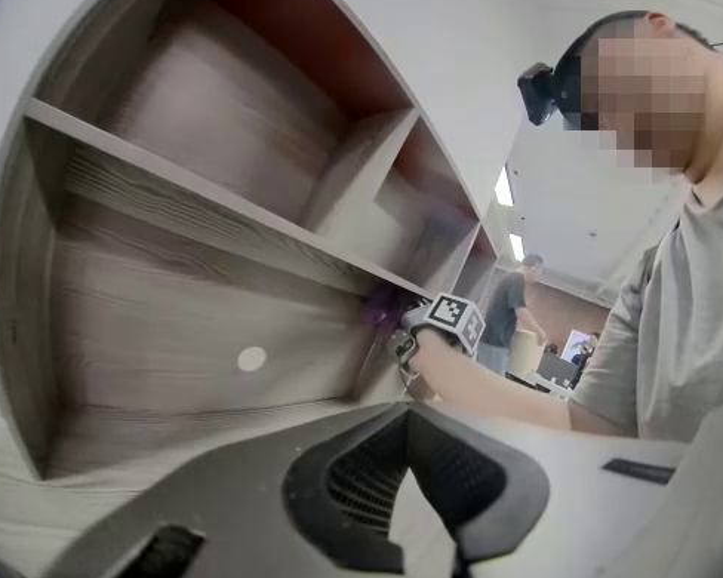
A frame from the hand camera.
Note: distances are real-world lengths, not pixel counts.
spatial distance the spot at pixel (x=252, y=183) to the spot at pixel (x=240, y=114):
8.7 centimetres.
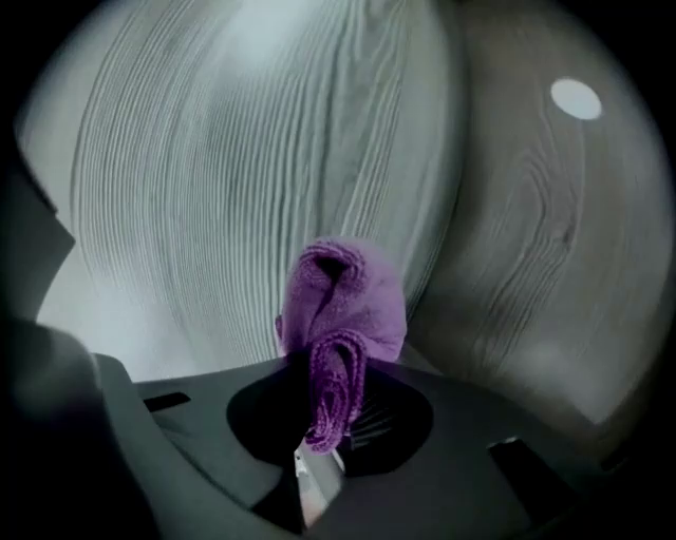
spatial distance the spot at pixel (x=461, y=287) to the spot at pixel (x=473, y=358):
6.7 centimetres.
